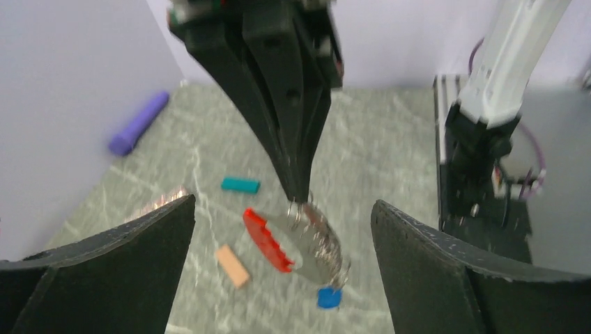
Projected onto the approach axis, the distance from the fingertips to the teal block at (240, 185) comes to 262 mm.
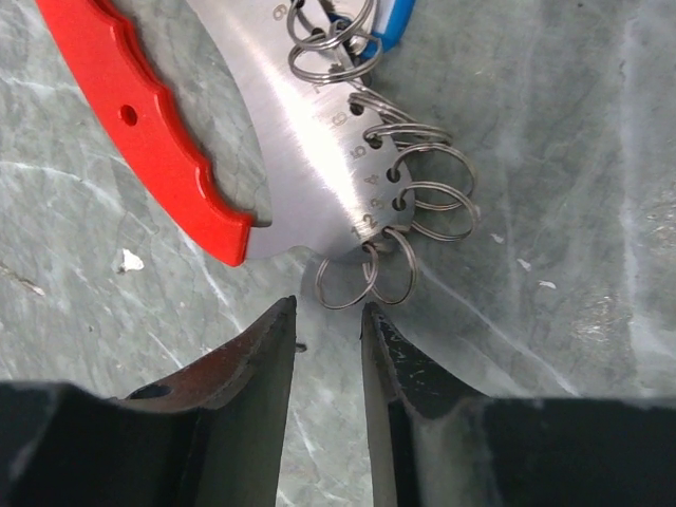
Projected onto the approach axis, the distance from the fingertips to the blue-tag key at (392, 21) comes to 36 mm.
